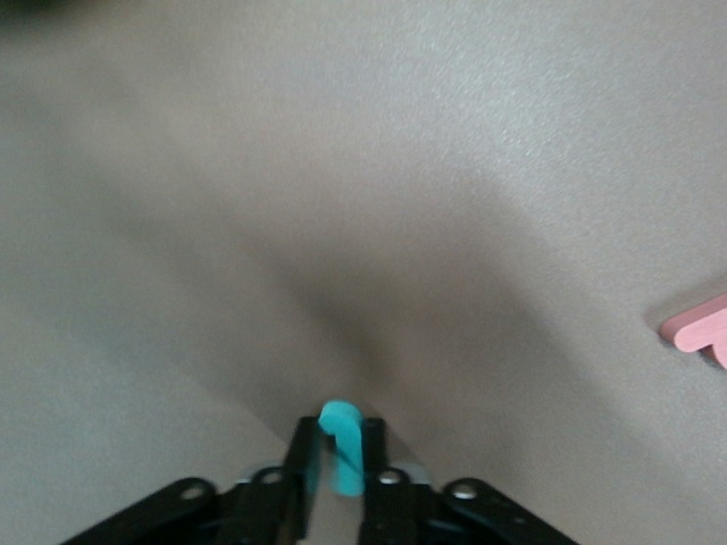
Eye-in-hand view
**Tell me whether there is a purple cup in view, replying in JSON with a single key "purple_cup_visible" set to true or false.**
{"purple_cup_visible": false}

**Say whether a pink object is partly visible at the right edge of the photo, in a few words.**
Yes, it is.

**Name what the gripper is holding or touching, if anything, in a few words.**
A small teal piece

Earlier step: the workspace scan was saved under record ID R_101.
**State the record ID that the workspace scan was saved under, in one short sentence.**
The workspace scan was saved under record ID R_101.

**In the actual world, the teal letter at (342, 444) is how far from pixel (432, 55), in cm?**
12.7 centimeters

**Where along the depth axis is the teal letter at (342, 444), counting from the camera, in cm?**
15.1 centimeters

